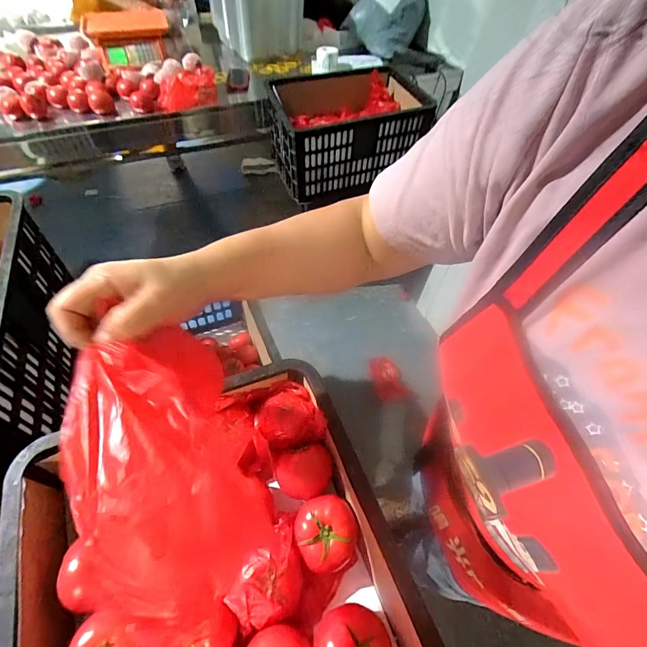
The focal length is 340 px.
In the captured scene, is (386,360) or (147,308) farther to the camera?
(386,360)

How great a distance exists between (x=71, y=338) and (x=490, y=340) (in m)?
0.297

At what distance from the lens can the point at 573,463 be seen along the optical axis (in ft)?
0.684

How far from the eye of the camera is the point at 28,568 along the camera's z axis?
31.7cm

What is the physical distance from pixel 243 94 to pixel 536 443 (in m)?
1.464

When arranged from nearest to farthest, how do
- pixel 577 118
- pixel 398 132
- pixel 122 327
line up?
pixel 577 118 < pixel 122 327 < pixel 398 132

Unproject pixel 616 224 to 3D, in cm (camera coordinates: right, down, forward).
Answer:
(15.6, -5.3, 18.3)

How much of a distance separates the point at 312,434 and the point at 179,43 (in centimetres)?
240.3

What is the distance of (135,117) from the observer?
4.031 feet

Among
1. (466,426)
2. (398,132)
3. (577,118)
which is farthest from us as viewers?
(398,132)

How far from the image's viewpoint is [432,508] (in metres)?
0.615

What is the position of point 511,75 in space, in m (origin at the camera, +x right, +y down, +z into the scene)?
(0.117, -0.154, 0.214)

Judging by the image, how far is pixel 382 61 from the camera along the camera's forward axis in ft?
4.707

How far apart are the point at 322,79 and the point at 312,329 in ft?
3.082

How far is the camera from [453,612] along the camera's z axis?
3.184 ft

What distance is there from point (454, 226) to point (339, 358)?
121.9 cm

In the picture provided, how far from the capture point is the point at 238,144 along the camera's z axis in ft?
7.473

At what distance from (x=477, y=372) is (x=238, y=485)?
28.5 centimetres

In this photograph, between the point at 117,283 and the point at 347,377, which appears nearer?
the point at 117,283

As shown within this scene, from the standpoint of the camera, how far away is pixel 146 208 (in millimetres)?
2230

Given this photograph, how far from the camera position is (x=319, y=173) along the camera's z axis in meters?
1.104

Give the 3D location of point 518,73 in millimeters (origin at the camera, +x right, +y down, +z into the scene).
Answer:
(119, -152, 209)

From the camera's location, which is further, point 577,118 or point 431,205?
point 431,205
